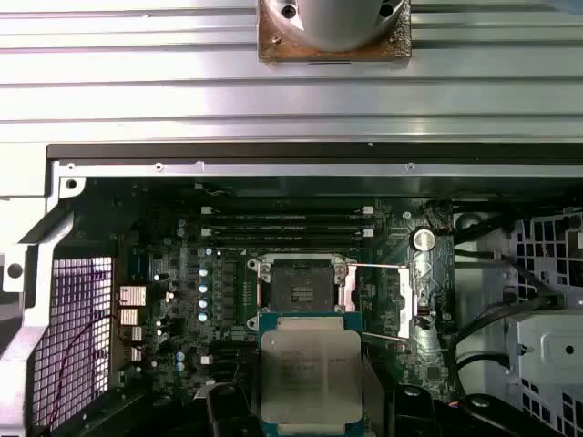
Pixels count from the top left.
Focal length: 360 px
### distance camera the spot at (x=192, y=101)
Roughly 37.4 cm

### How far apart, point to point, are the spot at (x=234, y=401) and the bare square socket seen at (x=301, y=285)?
Roughly 23.4 cm

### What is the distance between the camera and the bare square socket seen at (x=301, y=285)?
Roughly 33.6 cm

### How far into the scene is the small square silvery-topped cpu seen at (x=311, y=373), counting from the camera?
Roughly 15.1 cm

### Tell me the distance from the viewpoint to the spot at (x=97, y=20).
Roughly 38.1 cm

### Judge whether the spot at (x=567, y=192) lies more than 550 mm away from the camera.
No

